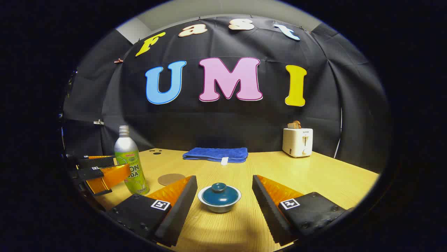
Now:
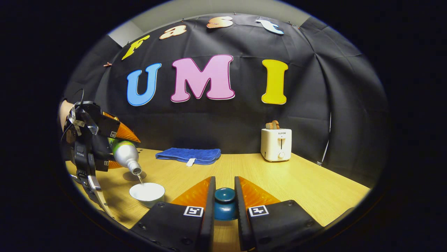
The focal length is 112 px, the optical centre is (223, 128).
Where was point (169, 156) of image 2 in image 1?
[199, 156]
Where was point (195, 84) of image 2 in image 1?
[225, 84]
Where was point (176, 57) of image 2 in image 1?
[201, 56]
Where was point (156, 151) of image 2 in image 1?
[180, 151]
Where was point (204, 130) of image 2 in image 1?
[232, 129]
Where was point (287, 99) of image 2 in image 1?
[306, 101]
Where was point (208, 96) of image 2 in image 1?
[238, 96]
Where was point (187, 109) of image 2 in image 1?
[215, 108]
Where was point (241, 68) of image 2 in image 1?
[267, 71]
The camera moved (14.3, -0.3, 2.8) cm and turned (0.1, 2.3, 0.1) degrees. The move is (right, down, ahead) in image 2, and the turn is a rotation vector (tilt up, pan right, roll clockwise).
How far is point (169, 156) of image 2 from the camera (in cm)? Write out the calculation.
Match in image 1: (199, 156)
Lens distortion: too large to triangulate
Estimated depth ≈ 56.8 cm
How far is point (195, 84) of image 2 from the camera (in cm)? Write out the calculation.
Match in image 1: (225, 84)
Lens distortion: too large to triangulate
Estimated depth ≈ 58.8 cm
